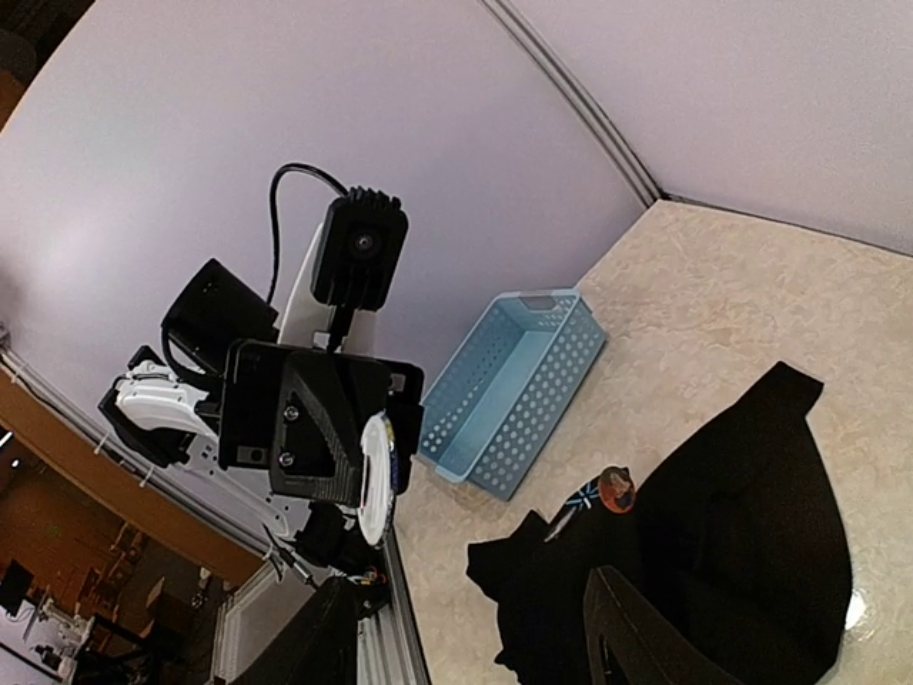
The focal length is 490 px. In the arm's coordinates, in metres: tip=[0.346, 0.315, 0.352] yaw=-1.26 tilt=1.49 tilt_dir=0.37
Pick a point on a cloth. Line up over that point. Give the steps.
Cloth: pixel (731, 543)
Going straight down, the gripper lands: below the image
Gap right in the image ≈ 0.043 m
Gap up in the image ≈ 0.147 m
Image right, in the arm's axes = (cos(yaw), sin(yaw)) = (cos(-1.26), sin(-1.26)) = (0.306, -0.952)
Image up, in the arm's axes = (-sin(yaw), cos(yaw)) = (0.952, 0.306)
Move = gap right × image right + gap up × image up = 0.043 × (0.306, -0.952) + 0.147 × (0.952, 0.306) = (0.153, 0.004) m
New position = tip + move = (0.346, 0.315) + (0.153, 0.004) = (0.499, 0.319) m
Distance to move = √(0.153² + 0.004²) = 0.153 m
Lined up before moving (within 0.02 m)? 0.153 ≥ 0.02, so no
